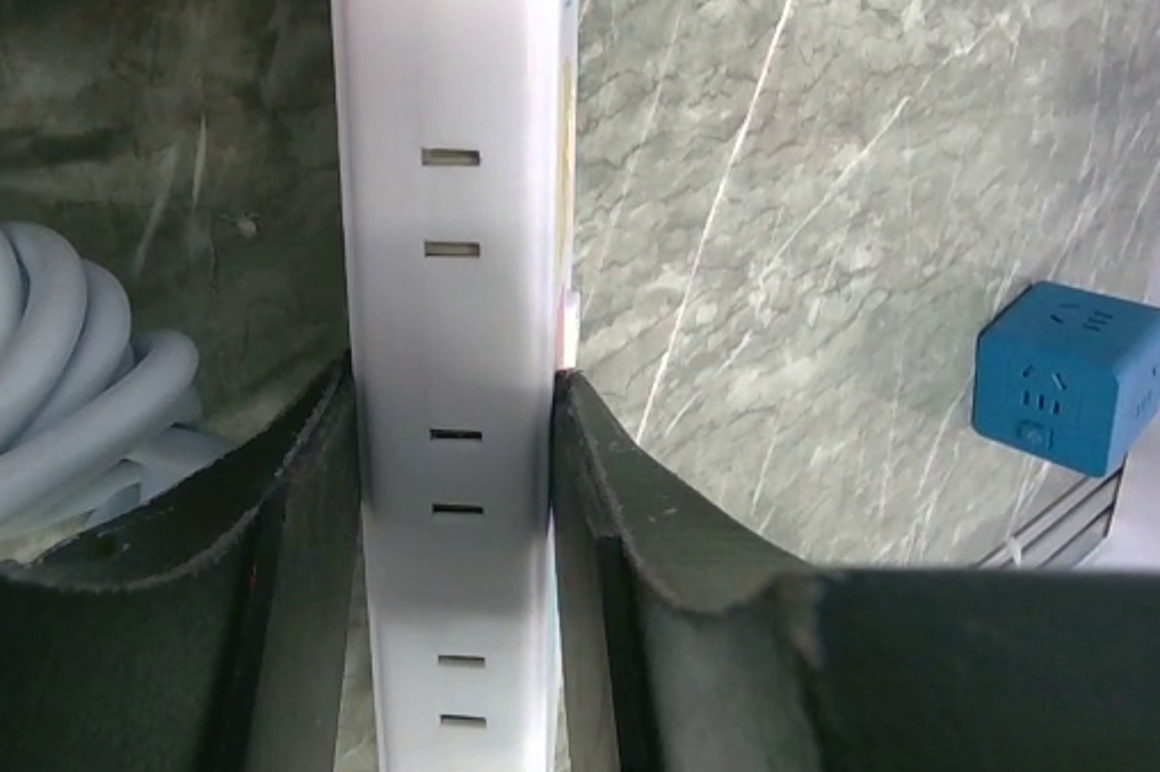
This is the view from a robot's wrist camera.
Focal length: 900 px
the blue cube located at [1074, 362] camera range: 38.2 centimeters
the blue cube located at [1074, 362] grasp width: 7.9 centimeters
